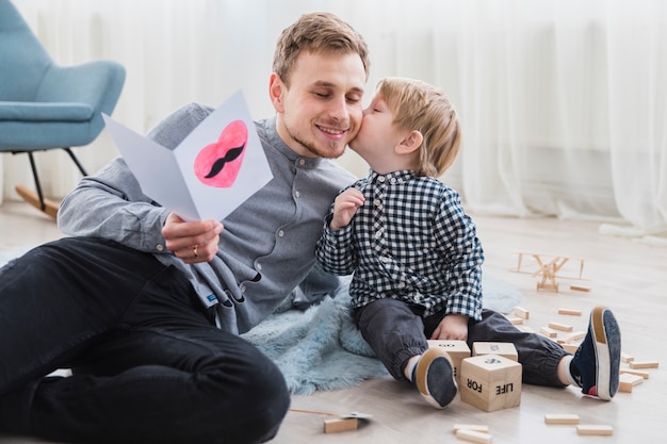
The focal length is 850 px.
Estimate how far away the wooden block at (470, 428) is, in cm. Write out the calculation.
Opposite edges: (452, 428), (488, 428)
Physical span ≈ 5.1 cm
Span in the image = 488 − 452 = 36 px
Distance from the camera = focal length × physical span / span in the image = 850 × 5.1 / 36 = 120.4 cm
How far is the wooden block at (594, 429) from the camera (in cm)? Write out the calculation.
Opposite edges: (576, 429), (613, 430)
Physical span ≈ 5.3 cm
Span in the image = √((613 − 576)² + (430 − 429)²) = 37 px
Distance from the camera = focal length × physical span / span in the image = 850 × 5.3 / 37 = 121.8 cm
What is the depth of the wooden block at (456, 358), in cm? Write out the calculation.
Opposite edges: (427, 340), (459, 383)
Physical span ≈ 8.9 cm
Span in the image = √((459 − 427)² + (383 − 340)²) = 54 px
Distance from the camera = focal length × physical span / span in the image = 850 × 8.9 / 54 = 140.1 cm
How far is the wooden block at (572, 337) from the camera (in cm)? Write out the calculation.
Opposite edges: (562, 340), (585, 333)
Physical span ≈ 4.8 cm
Span in the image = √((585 − 562)² + (340 − 333)²) = 24 px
Distance from the camera = focal length × physical span / span in the image = 850 × 4.8 / 24 = 170.0 cm
